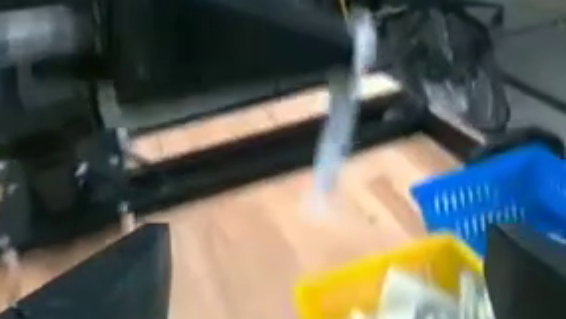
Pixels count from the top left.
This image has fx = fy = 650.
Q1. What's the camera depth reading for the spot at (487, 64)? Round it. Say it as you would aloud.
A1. Seven feet

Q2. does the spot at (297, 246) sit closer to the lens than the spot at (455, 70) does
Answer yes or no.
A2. Yes

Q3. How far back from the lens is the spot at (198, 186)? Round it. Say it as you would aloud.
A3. Two feet

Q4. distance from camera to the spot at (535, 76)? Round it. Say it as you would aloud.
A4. Nine feet

